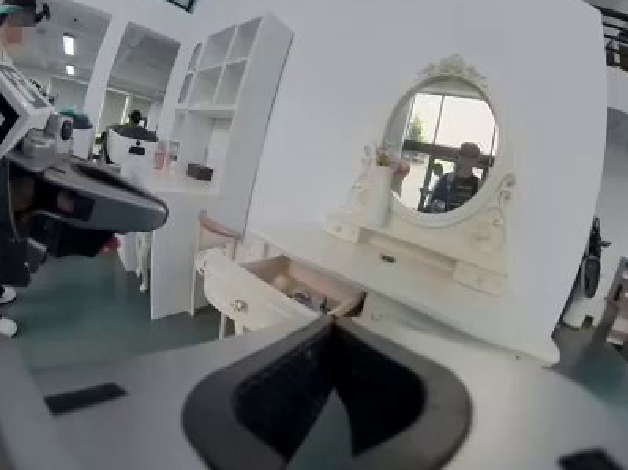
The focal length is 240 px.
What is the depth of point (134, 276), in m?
1.381
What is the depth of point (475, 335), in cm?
44.4
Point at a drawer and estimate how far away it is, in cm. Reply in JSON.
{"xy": [251, 294], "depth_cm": 50.4}
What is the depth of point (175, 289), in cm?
117.2
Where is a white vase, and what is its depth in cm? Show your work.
Location: (377, 180)
Edge pixels: (373, 226), (381, 165)
Size in the image = √((381 - 373)² + (226 - 165)²) = 62 px
Physical size ≈ 24.2 cm
Distance from the camera = focal length · physical size / size in the image = 240 · 24.2 / 62 = 93.7 cm
